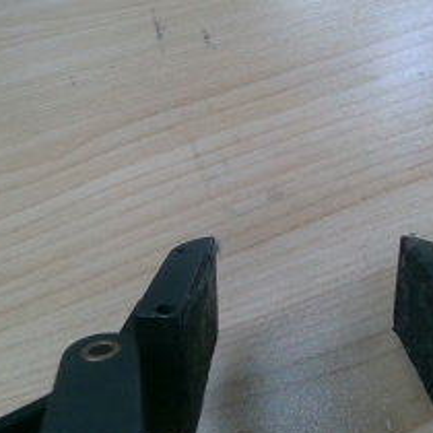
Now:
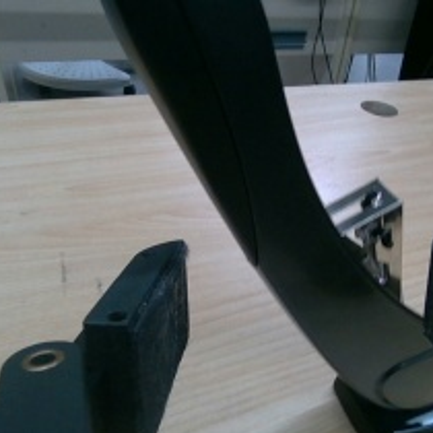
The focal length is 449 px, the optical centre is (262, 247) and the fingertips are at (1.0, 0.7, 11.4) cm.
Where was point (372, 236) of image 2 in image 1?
out of view
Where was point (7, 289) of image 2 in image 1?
[91, 56]
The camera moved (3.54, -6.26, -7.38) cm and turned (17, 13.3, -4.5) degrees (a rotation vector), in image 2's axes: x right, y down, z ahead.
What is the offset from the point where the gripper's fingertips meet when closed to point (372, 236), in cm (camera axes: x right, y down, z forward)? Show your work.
Match in image 1: out of view, so can't triangulate
Estimated depth: about 14.0 cm
Right of the camera = (x - centre x) * depth / focal length = (372 - 262) * 14.0 / 449 = 3.4 cm
Down from the camera = (y - centre y) * depth / focal length = (236 - 247) * 14.0 / 449 = -0.3 cm
From the fingertips = (right, down, depth) - fingertips = (3.4, -0.3, 14.0) - (1.0, 0.7, 11.4) = (2.4, -1.0, 2.6) cm
Would the fingertips close on that exact spot? no
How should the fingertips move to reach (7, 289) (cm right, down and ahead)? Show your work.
Match in image 1: (91, 56)
Lens distortion: small
With the camera's turn undone = (91, 56) rotated by (-17, -13.3, 4.5) degrees = (-9, 170)
Parallax in y = 170 - 289 = -119 px
Pixels from centre = 170 - 247 = -77 px
Depth = (focal length * move down - pixels from centre * move ahead) / parallax = (449 * (-6.26) - (-77) * (-7.38)) / (-119) = (-2810.74 - 568.26) / (-119) = -3379 / (-119) = 28.4 cm
Right of the camera: about -16.3 cm
Down from the camera: about 2.7 cm
From the fingertips = (right, down, depth) - fingertips = (-16.3, 2.7, 28.4) - (1.0, 0.7, 11.4) = (-17.3, 2.0, 17.0) cm
Would the fingertips close on that exact spot? no
